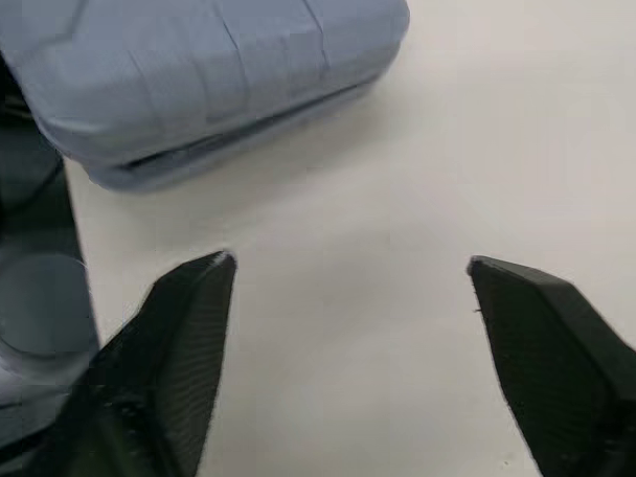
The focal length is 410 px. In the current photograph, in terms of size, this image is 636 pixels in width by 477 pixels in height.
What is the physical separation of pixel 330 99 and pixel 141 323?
4.73 inches

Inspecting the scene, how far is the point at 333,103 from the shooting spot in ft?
0.53

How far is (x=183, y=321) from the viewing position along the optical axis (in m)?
0.07

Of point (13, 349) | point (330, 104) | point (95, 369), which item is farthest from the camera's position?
point (13, 349)

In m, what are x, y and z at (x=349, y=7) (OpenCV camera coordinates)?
(0.011, -0.078, 0.137)

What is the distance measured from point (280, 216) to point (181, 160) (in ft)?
0.14

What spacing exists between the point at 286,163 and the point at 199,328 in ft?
0.35

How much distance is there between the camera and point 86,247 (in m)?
0.16

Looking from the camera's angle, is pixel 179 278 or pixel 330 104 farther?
pixel 330 104

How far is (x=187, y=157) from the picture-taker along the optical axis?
5.69 inches

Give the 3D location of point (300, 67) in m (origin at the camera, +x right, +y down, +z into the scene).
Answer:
(-0.006, -0.055, 0.132)

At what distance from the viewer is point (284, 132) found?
0.527 ft

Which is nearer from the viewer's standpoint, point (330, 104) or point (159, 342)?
point (159, 342)

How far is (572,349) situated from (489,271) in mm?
31

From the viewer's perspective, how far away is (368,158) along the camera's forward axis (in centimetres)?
17.3

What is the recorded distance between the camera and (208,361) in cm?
7.7

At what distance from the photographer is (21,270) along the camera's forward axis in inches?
11.22

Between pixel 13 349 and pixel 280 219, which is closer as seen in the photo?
pixel 280 219

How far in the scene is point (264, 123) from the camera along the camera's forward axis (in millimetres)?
154

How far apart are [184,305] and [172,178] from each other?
0.295 ft

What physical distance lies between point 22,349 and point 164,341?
0.950ft

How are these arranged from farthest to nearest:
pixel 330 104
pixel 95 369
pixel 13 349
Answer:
pixel 13 349
pixel 330 104
pixel 95 369

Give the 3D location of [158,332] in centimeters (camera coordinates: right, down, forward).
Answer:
(-2.4, 1.4, 6.3)
